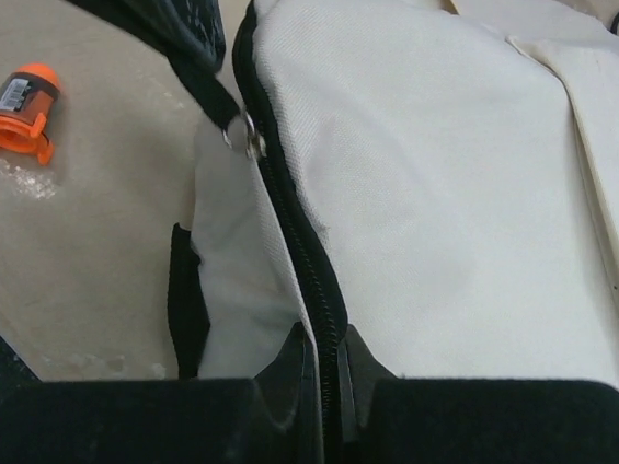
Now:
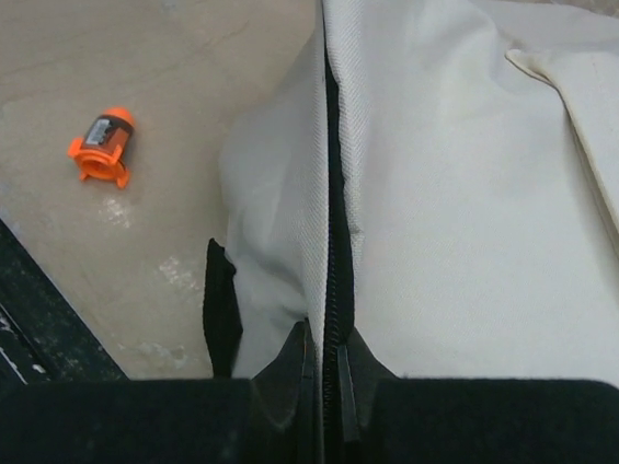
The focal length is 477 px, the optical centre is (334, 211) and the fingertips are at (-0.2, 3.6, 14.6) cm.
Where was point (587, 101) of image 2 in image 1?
[591, 98]
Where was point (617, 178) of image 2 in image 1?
[613, 180]
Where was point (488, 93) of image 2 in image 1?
[494, 77]
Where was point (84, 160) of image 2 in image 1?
out of view
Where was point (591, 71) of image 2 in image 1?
[595, 68]
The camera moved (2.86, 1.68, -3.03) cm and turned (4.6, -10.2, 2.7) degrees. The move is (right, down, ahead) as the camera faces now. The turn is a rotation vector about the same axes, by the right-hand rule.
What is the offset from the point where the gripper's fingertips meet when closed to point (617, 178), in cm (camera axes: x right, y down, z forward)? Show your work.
Same point in image 1: (613, 180)
Lens distortion: small
Without the rotation = (613, 180) rotated by (-4.6, 10.2, -2.7) degrees = (739, 200)
Parallax in x = 739 - 617 = 122 px
Pixels from centre = 739 - 334 = 405 px
Depth = (focal length · move right - pixels from centre · move ahead) / parallax = (477 · 2.86 - 405 · (-3.03)) / 122 = (1364.22 - (-1227.15)) / 122 = 2591.37 / 122 = 21.2 cm
Right of the camera = (x - centre x) · depth / focal length = (617 - 334) · 21.2 / 477 = 12.6 cm
Down from the camera = (y - centre y) · depth / focal length = (178 - 211) · 21.2 / 477 = -1.5 cm
Offset = (right, down, depth) - fingertips = (12.6, -1.5, 21.2) - (-0.2, 3.6, 14.6) = (12.8, -5.1, 6.6) cm
Between the fingers? no
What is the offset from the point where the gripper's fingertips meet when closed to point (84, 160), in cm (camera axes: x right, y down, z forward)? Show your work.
Same point in image 1: out of view, so can't triangulate
Depth by eye ≈ 28.1 cm
Right of the camera ≈ -14.9 cm
Down from the camera ≈ -3.1 cm
Offset = (right, down, depth) - fingertips = (-14.9, -3.1, 28.1) - (-0.2, 3.6, 14.6) = (-14.7, -6.7, 13.5) cm
Between the fingers? no
